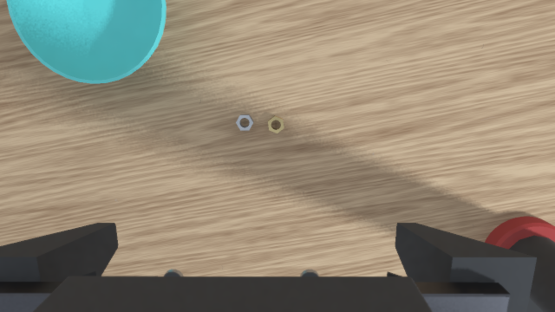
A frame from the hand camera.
> Depth reading at the spot at pixel (341, 183)? A rough figure will do.
16 inches
> Looking at this photo, what's the depth of the bowl located at (90, 35)? A rough figure will do.
14 inches
> Give the depth of the nut located at (276, 129) relative to the camera. A rough figure will do.
15 inches
> Please verify whether the lens is less than 7 inches from the spot at pixel (503, 175).
no
> Please tell me the depth of the spot at pixel (241, 66) as seen from the camera. A rough figure will do.
15 inches
> The spot at pixel (276, 43) is how far from the camera? A rough figure will do.
14 inches
